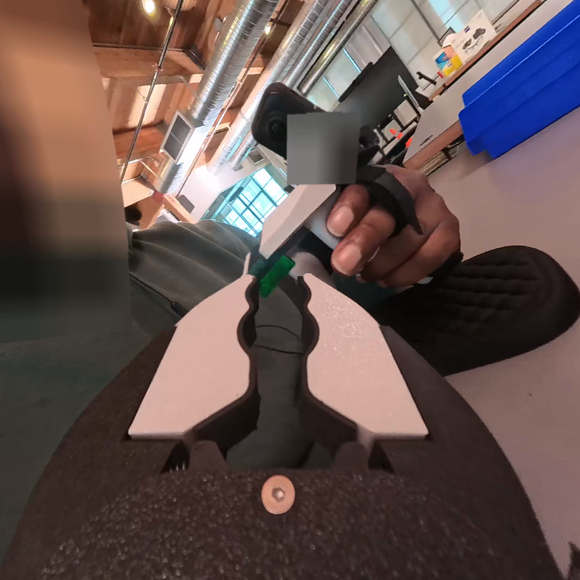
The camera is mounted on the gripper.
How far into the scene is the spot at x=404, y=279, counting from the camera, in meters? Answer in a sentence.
The spot at x=404, y=279 has a depth from the camera of 0.198 m.
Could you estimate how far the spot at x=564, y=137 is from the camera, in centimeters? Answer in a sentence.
In camera coordinates, the spot at x=564, y=137 has a depth of 38.6 cm.
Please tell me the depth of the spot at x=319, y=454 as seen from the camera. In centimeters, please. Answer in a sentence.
Relative to the camera, the spot at x=319, y=454 sits at a depth of 21.6 cm.
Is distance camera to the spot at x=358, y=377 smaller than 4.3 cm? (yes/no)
No.
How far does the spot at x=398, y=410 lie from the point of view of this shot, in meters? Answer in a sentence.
In this image, the depth of the spot at x=398, y=410 is roughly 0.068 m.
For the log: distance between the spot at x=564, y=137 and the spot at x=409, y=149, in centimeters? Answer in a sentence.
The real-world distance between the spot at x=564, y=137 and the spot at x=409, y=149 is approximately 51.6 cm.
